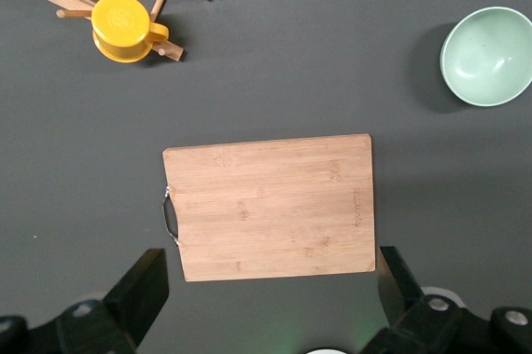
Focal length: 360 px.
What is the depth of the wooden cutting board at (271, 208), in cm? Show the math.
Actual span: about 32.4 cm
Opposite edges: (177, 215), (372, 202)
Apparent span = sqrt((372 - 177)^2 + (215 - 202)^2) = 195 px
Distance = focal length * actual span / apparent span = 360 * 32.4 / 195 = 59.8 cm
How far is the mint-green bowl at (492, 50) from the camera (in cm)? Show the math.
Actual span: about 13.0 cm
Opposite edges: (458, 23), (524, 88)
Apparent span = sqrt((524 - 458)^2 + (88 - 23)^2) = 93 px
Distance = focal length * actual span / apparent span = 360 * 13.0 / 93 = 50.3 cm
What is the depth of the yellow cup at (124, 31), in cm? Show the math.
Actual span: about 9.3 cm
Opposite edges: (95, 4), (148, 53)
Apparent span = sqrt((148 - 95)^2 + (53 - 4)^2) = 72 px
Distance = focal length * actual span / apparent span = 360 * 9.3 / 72 = 46.5 cm
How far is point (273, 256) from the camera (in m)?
0.613
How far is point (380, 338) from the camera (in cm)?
8.4
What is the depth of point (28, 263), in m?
0.640
